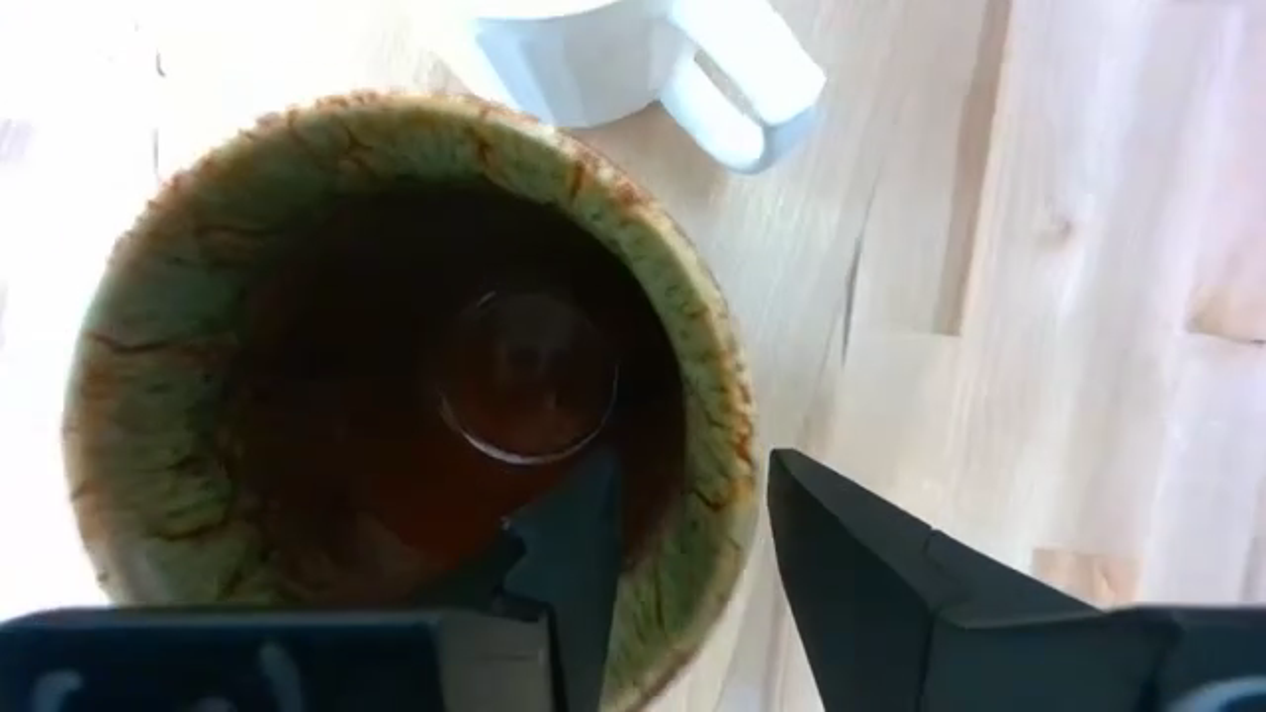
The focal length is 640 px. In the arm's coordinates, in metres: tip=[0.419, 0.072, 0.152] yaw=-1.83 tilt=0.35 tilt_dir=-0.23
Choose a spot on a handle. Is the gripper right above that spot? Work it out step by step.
Handle: at (780, 101)
Spot straight below the gripper: (698, 473)
Offset right in the image ~ 0.018 m
Offset up in the image ~ 0.070 m
Image right, in the arm's axes = (cos(yaw), sin(yaw)) = (cos(-1.83), sin(-1.83)) = (-0.256, -0.967)
Image up, in the arm's axes = (-sin(yaw), cos(yaw)) = (0.967, -0.256)
Move = offset right * image right + offset up * image up = 0.018 * (-0.256, -0.967) + 0.070 * (0.967, -0.256) = (0.063, -0.035) m
Target = tip + move = (0.419, 0.072) + (0.063, -0.035) = (0.482, 0.037) m
Length of the move = sqrt(0.063**2 + (-0.035)**2) = 0.072 m
Lined up (within 0.02 m)? 0.072 >= 0.02, so no
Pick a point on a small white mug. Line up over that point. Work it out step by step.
Small white mug: at (574, 60)
Spot straight below the gripper: (698, 473)
Offset right in the image ~ -0.024 m
Offset up in the image ~ 0.082 m
Image right, in the arm's axes = (cos(yaw), sin(yaw)) = (cos(-1.83), sin(-1.83)) = (-0.256, -0.967)
Image up, in the arm's axes = (-sin(yaw), cos(yaw)) = (0.967, -0.256)
Move = offset right * image right + offset up * image up = -0.024 * (-0.256, -0.967) + 0.082 * (0.967, -0.256) = (0.085, 0.002) m
Target = tip + move = (0.419, 0.072) + (0.085, 0.002) = (0.504, 0.074) m
Length of the move = sqrt(0.085**2 + 0.002**2) = 0.085 m
Already lined up (within 0.02 m)? 0.085 >= 0.02, so no
